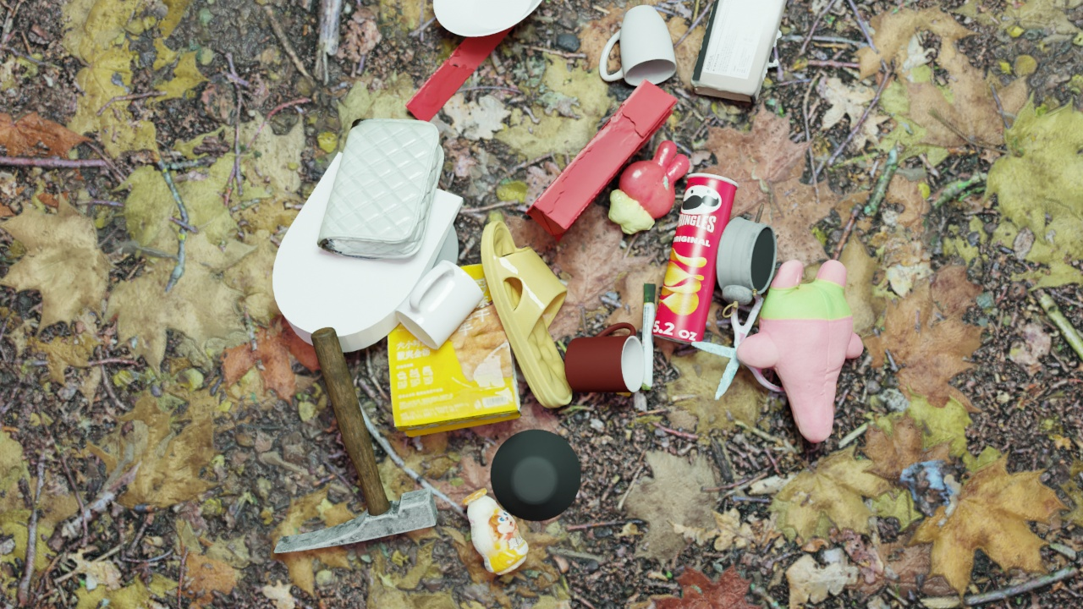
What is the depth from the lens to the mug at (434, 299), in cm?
98.1
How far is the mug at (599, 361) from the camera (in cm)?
102.4
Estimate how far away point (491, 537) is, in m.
0.995
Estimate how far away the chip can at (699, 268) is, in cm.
103.8
